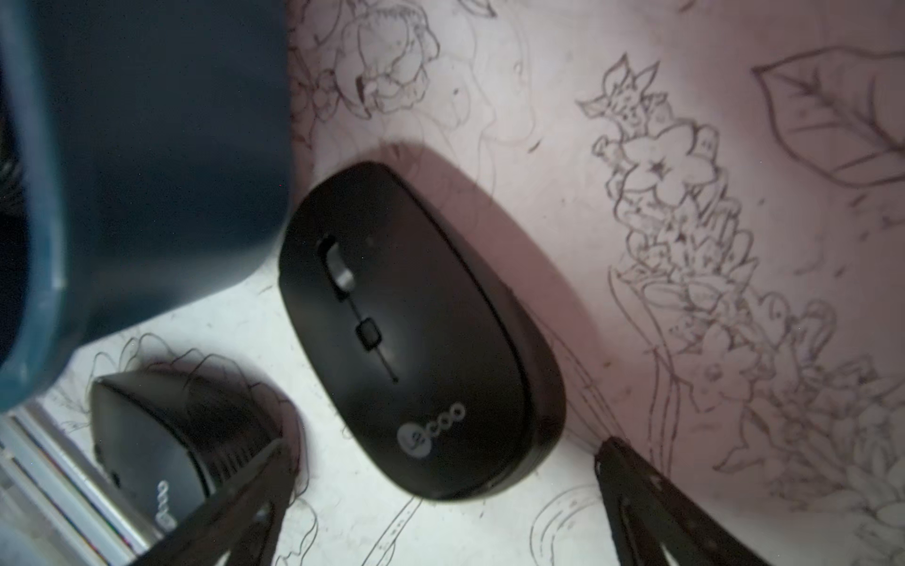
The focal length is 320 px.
Hey, is the black mouse located at (429, 352) within 3 in of your fingertips right now? True or false? true
